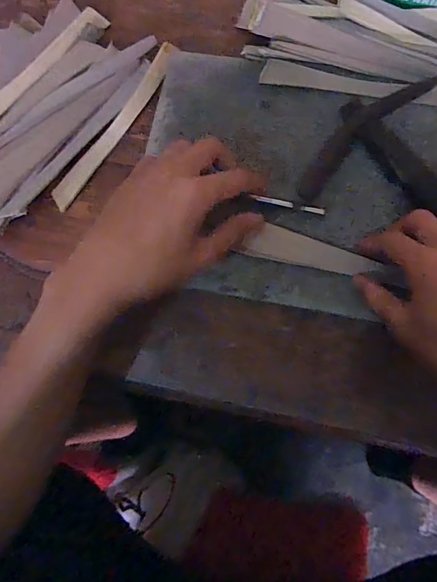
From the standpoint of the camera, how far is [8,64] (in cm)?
36.7

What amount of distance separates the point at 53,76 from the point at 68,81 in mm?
14

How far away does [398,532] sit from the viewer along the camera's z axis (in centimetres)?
71.2

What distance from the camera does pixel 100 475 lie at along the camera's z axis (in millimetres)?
633

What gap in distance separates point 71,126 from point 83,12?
0.393 feet

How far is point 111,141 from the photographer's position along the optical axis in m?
0.36

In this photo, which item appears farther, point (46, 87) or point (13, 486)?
point (46, 87)

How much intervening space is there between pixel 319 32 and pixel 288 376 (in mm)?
301

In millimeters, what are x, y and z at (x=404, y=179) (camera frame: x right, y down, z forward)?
(151, -91, 317)

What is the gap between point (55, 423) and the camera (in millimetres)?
308

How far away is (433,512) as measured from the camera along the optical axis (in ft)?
2.33

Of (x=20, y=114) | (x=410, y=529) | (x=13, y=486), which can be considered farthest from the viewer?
(x=410, y=529)

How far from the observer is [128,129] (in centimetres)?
36.5

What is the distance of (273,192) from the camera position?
0.33 meters

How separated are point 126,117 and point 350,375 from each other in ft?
0.95

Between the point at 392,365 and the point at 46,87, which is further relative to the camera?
the point at 46,87

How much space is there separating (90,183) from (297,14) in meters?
0.24

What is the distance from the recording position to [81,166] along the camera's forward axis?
360 mm

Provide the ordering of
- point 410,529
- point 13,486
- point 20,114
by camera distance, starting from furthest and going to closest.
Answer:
point 410,529 → point 20,114 → point 13,486

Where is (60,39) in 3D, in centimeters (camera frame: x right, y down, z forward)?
(-14.7, -23.3, 35.1)

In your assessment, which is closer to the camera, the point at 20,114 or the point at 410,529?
the point at 20,114

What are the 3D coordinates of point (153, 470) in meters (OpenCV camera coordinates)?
(-0.087, 0.237, 0.654)

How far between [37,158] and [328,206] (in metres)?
0.25
